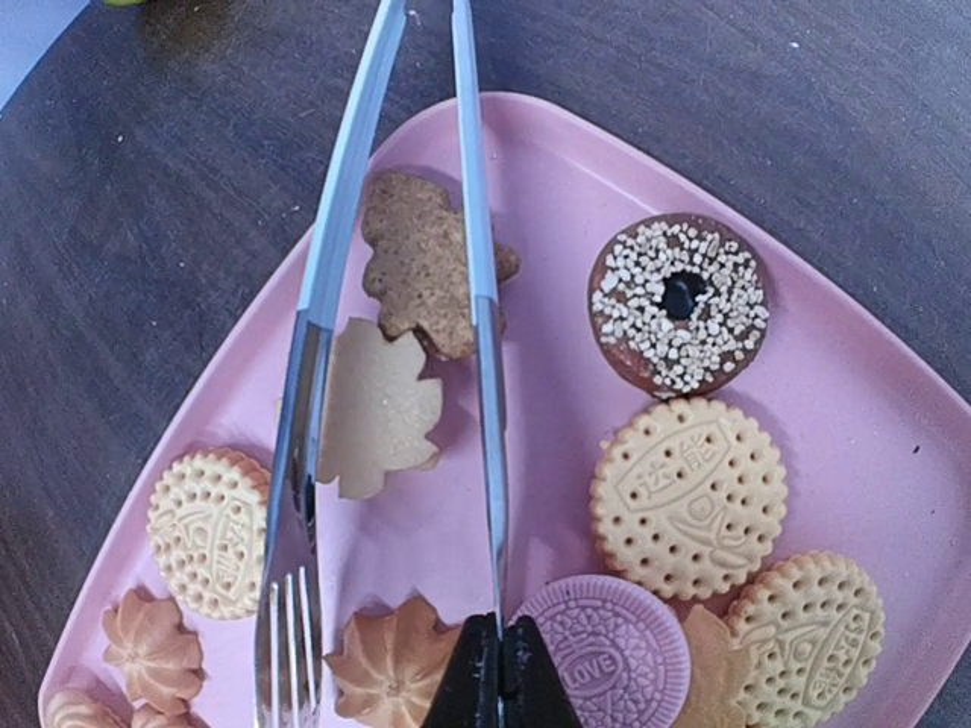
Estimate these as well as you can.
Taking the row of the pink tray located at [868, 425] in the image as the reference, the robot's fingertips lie below it.
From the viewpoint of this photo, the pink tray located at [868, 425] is 113 millimeters away.
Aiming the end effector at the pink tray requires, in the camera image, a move up.
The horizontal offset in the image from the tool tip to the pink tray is 100 millimeters to the right.
